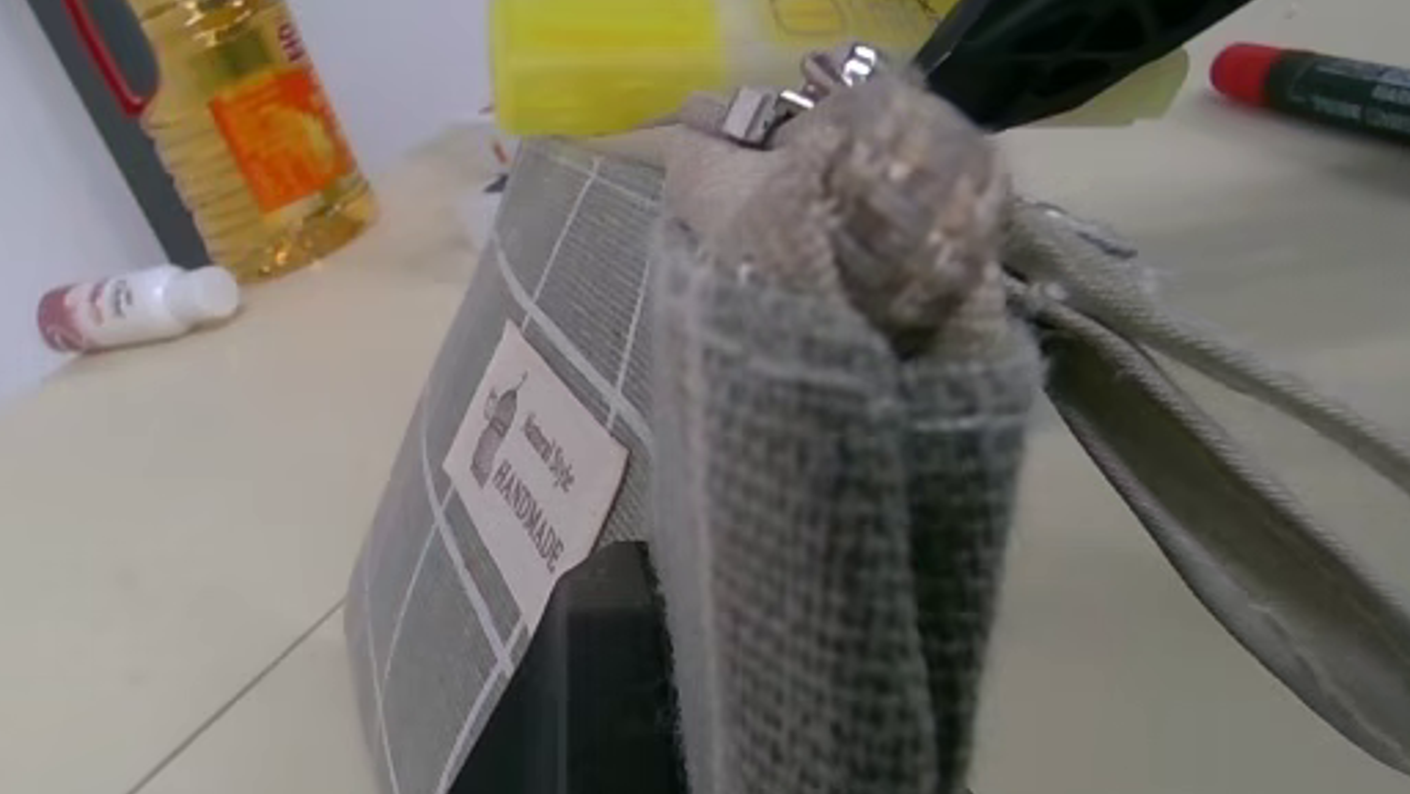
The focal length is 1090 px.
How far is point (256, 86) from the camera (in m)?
0.56
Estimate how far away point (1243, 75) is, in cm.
35.4
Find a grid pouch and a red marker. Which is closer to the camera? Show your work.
Grid pouch: at (512, 443), depth ≈ 14.2 cm
Red marker: at (1348, 89), depth ≈ 31.2 cm
Comparison: 14.2 < 31.2
Answer: grid pouch
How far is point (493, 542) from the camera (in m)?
0.14
